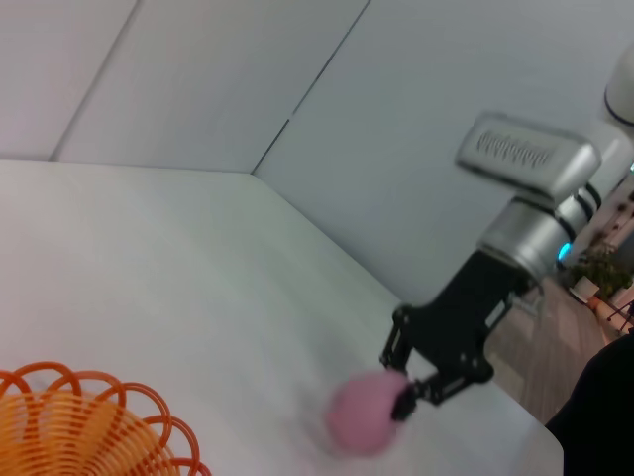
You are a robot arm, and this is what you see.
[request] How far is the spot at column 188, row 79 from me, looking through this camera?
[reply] Approximately 0.618 m.
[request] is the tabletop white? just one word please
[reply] yes
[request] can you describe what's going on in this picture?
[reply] a silver and black robot arm is reaching down to a white tabletop, with a blurry pink object at its gripper. an orange woven item with a looped rim sits in the bottom left corner. there are pale panels behind the table, and some greenery and wooden flooring off to the right.
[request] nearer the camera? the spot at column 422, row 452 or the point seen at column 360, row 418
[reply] The point seen at column 360, row 418.
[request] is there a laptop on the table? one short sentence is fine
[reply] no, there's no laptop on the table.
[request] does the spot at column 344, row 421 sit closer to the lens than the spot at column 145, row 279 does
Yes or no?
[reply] Yes.
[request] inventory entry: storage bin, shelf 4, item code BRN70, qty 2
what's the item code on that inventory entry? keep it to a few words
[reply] item code BRN70
